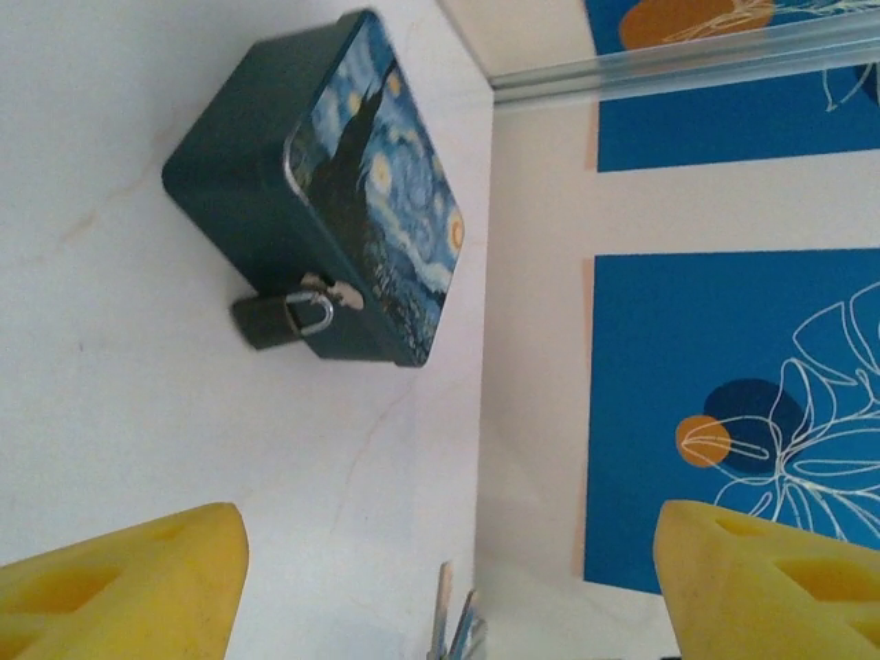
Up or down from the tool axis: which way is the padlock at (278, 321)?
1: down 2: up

1

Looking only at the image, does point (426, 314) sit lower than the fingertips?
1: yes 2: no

2

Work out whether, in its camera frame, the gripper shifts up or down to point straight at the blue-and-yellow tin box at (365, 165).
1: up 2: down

1

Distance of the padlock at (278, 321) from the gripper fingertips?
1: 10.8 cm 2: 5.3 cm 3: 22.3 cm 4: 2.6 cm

3

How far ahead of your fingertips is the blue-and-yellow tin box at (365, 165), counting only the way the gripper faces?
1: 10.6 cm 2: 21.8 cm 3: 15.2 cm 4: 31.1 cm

2

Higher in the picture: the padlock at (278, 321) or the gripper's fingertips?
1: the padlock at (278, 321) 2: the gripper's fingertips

1

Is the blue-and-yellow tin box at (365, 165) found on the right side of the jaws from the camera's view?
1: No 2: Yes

1

